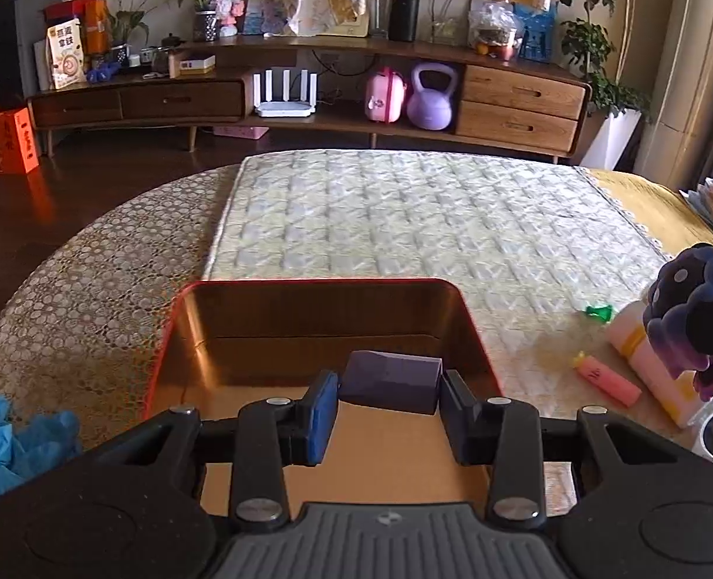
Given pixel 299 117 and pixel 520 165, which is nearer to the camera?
pixel 520 165

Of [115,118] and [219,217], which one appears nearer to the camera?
[219,217]

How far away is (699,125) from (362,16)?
149.8 cm

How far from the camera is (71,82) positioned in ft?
5.181

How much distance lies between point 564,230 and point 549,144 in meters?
1.330

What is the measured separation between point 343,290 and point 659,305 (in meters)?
0.190

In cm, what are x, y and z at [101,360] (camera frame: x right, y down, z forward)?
(-19.8, 5.6, 29.7)

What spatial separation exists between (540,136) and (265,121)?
110.4 cm

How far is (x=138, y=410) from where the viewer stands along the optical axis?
10.53 inches

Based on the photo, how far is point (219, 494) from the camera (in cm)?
22.1

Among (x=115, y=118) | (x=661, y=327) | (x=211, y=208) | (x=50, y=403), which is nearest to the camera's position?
(x=661, y=327)

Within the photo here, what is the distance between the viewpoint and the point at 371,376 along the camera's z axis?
148mm

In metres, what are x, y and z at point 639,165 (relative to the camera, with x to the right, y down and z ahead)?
(1.288, -0.565, 1.649)

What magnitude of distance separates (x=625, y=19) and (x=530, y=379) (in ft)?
5.927

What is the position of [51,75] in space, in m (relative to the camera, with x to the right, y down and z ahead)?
(-1.434, -0.959, 1.489)

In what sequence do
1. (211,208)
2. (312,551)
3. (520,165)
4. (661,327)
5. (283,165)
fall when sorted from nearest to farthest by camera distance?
1. (312,551)
2. (661,327)
3. (211,208)
4. (283,165)
5. (520,165)

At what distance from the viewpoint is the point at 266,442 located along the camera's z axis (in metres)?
0.082

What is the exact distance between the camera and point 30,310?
32.9 cm

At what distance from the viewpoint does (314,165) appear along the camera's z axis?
526mm

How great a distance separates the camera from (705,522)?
0.141 ft

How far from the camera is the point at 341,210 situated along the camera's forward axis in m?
0.471

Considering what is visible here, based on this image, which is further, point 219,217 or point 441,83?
point 441,83

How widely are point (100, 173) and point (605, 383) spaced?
74.70 inches
